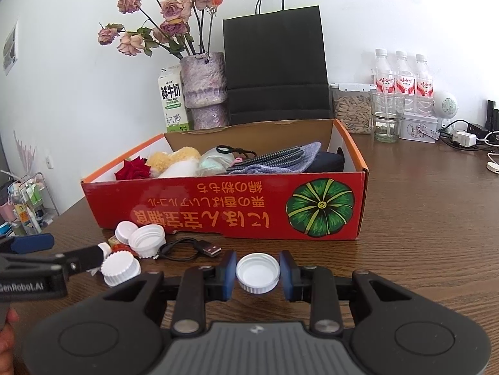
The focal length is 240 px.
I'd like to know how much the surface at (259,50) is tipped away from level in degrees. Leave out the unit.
84
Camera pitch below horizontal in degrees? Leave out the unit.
26
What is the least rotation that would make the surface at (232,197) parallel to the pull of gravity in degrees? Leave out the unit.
3
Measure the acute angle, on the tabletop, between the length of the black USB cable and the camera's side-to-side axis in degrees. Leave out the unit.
11
